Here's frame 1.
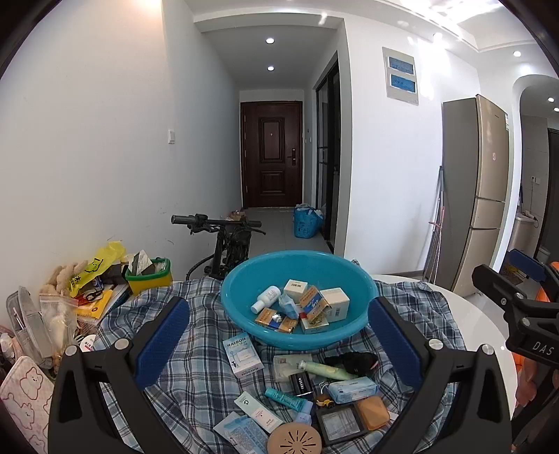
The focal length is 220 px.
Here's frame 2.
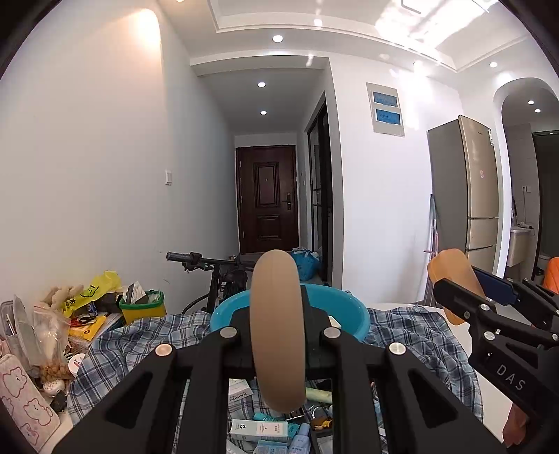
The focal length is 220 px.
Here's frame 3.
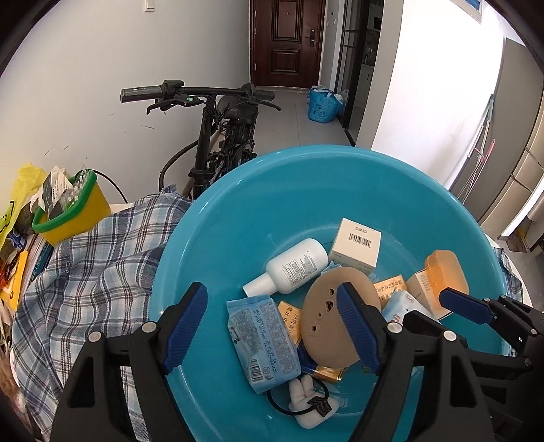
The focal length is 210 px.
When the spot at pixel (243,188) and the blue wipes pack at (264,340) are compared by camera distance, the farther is the spot at pixel (243,188).
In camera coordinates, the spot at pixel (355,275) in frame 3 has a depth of 14.0 centimeters.
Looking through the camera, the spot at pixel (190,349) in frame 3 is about 10.6 centimeters away.
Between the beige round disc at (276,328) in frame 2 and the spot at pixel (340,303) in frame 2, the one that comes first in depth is the beige round disc at (276,328) in frame 2.
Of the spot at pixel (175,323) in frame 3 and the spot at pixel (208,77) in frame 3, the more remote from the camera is the spot at pixel (208,77) in frame 3.
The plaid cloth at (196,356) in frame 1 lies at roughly 33.4 centimeters from the camera.
